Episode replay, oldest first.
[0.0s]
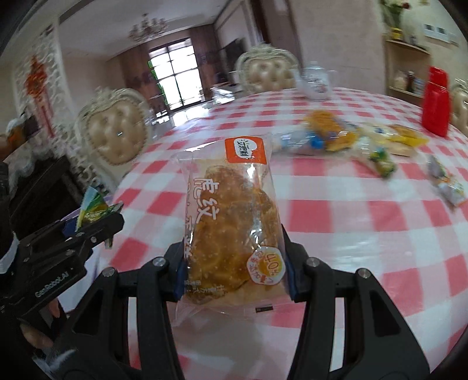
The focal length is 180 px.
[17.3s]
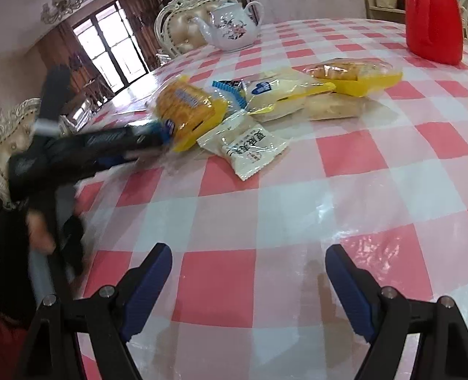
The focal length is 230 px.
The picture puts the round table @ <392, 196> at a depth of 13.5cm.
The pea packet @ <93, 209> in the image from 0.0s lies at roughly 13.4cm from the camera.
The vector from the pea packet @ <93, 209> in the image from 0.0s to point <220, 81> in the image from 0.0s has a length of 508.0cm.
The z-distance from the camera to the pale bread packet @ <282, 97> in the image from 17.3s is 19.9cm.
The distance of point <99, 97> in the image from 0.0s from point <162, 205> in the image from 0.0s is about 103.0cm.
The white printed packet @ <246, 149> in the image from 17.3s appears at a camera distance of 20.4cm.
